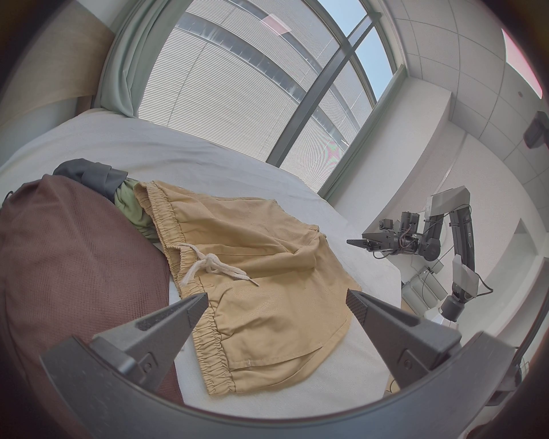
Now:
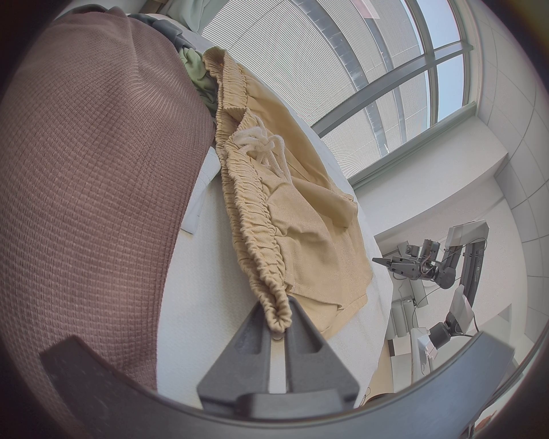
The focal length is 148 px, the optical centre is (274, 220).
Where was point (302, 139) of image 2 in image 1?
[238, 231]
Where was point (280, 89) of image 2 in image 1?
[228, 131]
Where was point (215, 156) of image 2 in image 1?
[175, 290]
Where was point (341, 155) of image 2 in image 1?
[307, 167]
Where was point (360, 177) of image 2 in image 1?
[332, 178]
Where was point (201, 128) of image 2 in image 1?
[158, 275]
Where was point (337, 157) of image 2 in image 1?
[304, 170]
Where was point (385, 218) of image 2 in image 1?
[371, 205]
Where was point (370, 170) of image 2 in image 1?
[339, 169]
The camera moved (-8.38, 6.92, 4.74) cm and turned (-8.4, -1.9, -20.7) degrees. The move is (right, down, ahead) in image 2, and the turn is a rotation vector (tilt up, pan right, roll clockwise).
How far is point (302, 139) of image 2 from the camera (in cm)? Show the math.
Same point in image 1: (238, 231)
Lens distortion: too large to triangulate
Depth ≈ 18.7 cm
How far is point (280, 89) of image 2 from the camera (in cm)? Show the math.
Same point in image 1: (228, 131)
Lens distortion: too large to triangulate
Depth ≈ 95.0 cm
